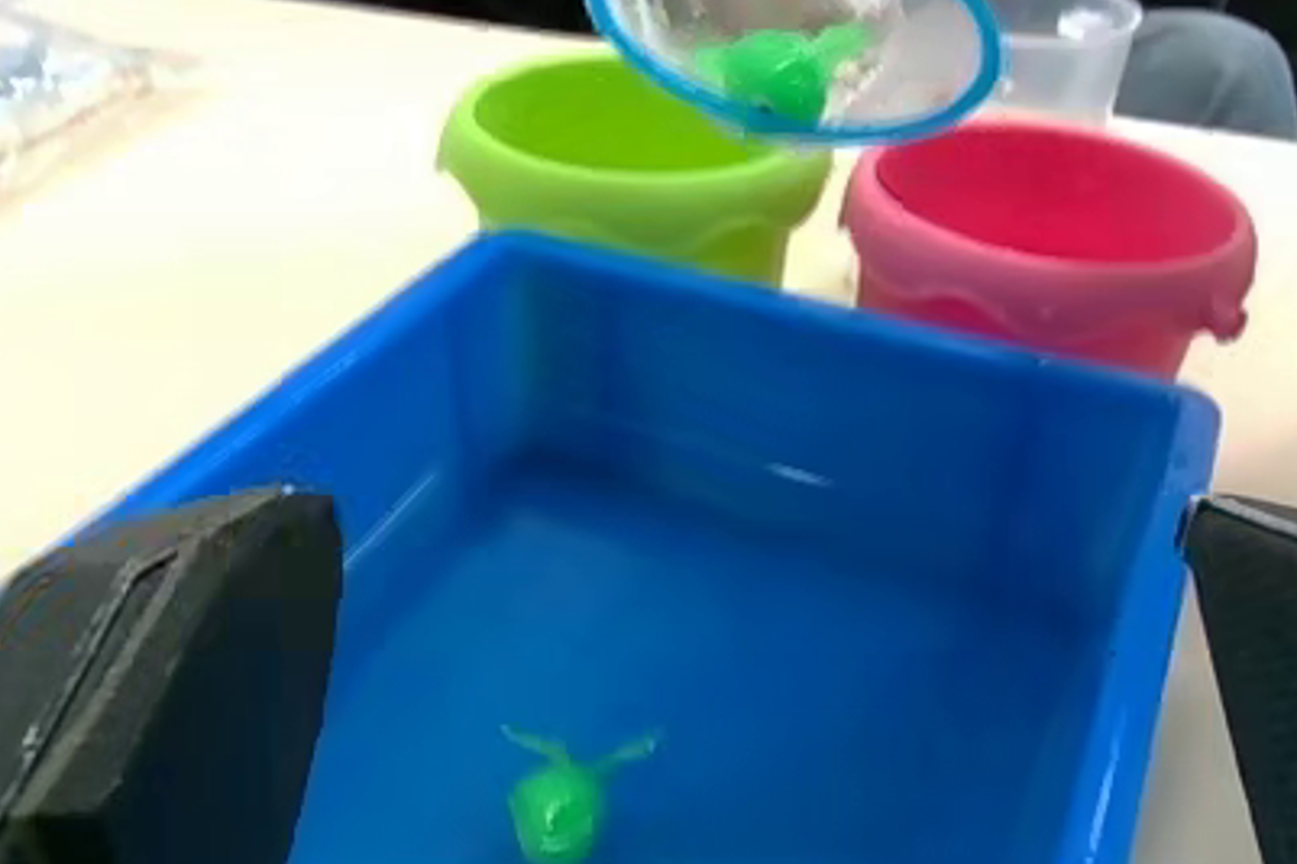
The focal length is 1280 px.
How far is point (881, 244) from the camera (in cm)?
32.7
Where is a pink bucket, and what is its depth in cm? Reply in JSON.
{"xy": [978, 260], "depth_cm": 31.3}
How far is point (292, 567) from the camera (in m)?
0.086
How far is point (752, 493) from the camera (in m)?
0.343
